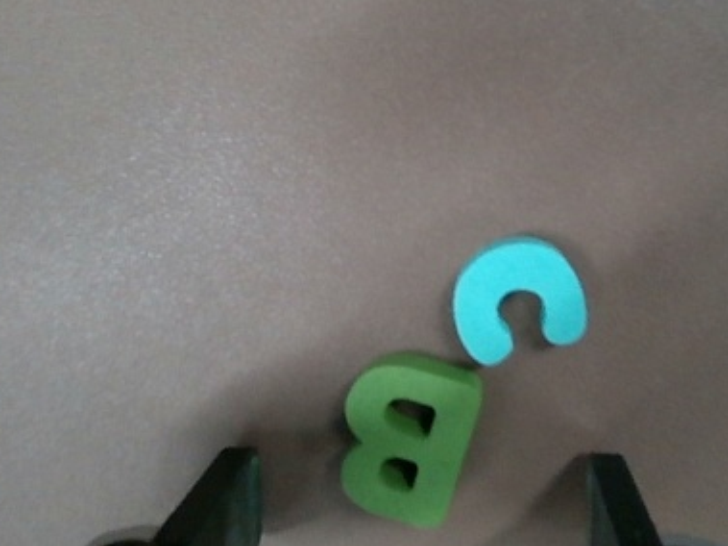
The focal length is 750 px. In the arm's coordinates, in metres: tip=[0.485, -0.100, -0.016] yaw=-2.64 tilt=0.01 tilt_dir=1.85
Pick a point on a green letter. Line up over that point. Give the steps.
Green letter: at (406, 462)
Spot straight below the gripper: (422, 503)
Gap right in the picture ≈ -0.003 m
Gap up in the picture ≈ 0.014 m
Picture right, in the arm's axes = (cos(yaw), sin(yaw)) = (cos(-2.64), sin(-2.64)) = (-0.877, -0.481)
Picture up, in the arm's axes = (-sin(yaw), cos(yaw)) = (0.481, -0.877)
Move = gap right × picture right + gap up × picture up = -0.003 × (-0.877, -0.481) + 0.014 × (0.481, -0.877) = (0.009, -0.011) m
Goal = tip + move = (0.485, -0.100) + (0.009, -0.011) = (0.494, -0.111) m
Length of the move = √(0.009² + (-0.011)²) = 0.014 m
Lined up already (within 0.02 m)? 0.014 < 0.02, so yes
